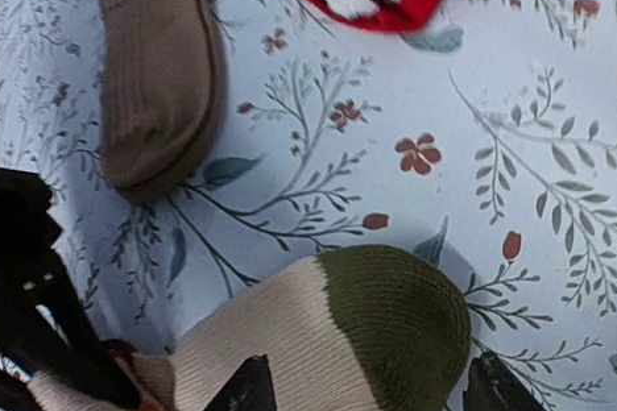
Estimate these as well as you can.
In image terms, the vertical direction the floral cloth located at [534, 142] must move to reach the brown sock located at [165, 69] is up.
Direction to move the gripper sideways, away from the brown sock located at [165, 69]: right.
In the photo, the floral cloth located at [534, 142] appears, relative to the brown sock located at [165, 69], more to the right.
